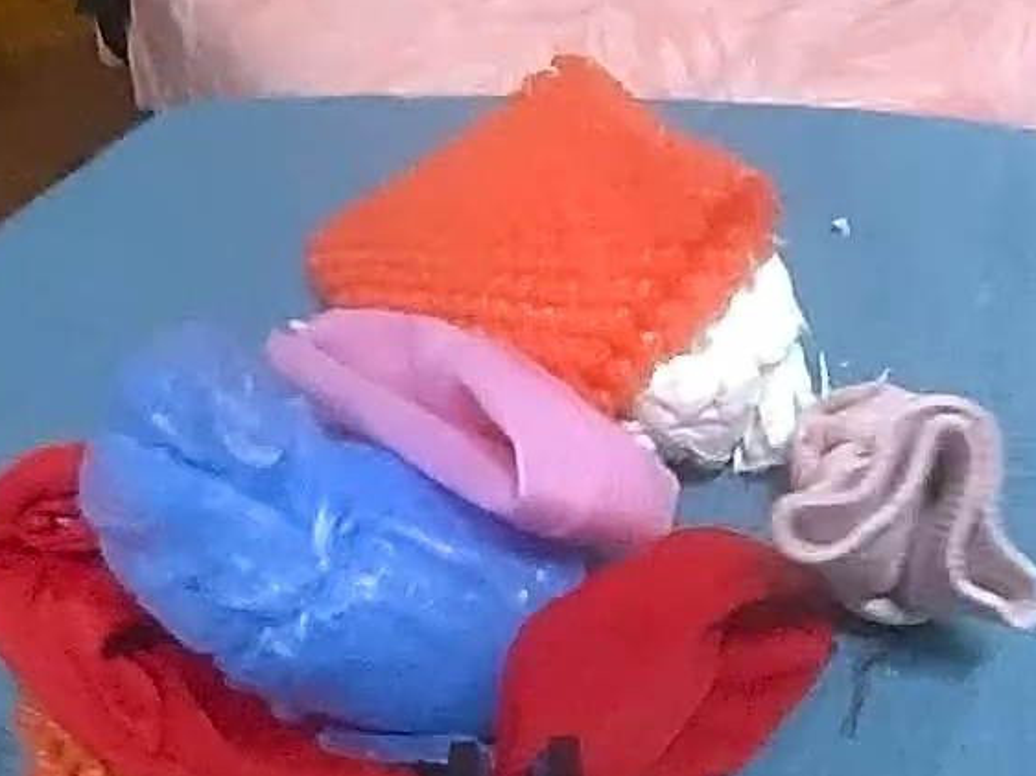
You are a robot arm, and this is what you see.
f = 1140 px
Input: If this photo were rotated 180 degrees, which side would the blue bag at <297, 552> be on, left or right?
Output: right
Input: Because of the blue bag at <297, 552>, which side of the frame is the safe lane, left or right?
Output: right
